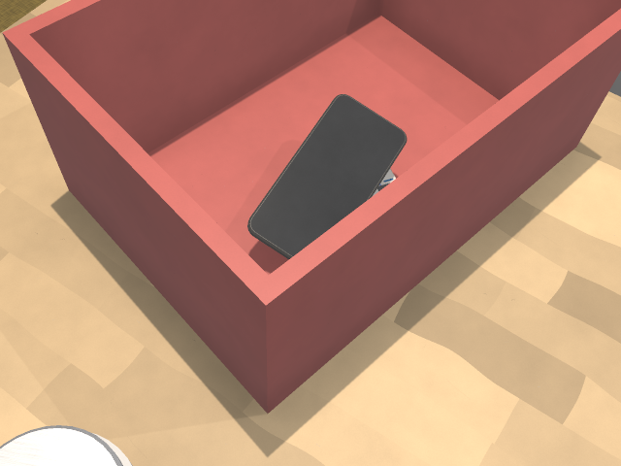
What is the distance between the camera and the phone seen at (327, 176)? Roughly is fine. The phone seen at (327, 176) sits about 53 cm away.
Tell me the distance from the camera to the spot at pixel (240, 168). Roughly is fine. About 60 cm.
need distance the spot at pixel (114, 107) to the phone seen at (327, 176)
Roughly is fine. Roughly 18 cm.
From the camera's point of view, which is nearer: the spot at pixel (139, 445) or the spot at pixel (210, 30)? The closer one is the spot at pixel (139, 445).
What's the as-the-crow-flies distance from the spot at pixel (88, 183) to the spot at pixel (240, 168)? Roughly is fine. 14 cm or so.
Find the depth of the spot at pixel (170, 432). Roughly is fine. Estimated at 47 cm.
